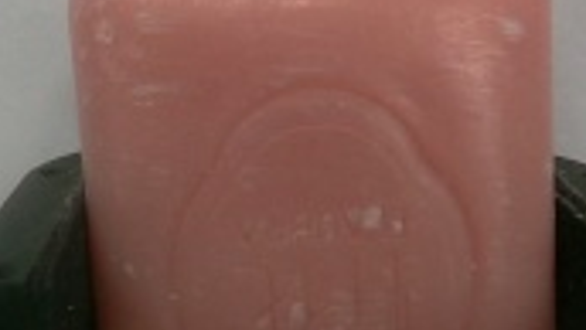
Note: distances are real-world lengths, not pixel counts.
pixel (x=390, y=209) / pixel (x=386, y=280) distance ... 7 mm.
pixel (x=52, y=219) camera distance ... 73 mm.
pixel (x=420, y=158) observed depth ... 70 mm.
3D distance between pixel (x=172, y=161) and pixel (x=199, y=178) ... 3 mm.
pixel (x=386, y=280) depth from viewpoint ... 71 mm.
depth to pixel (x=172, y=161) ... 71 mm.
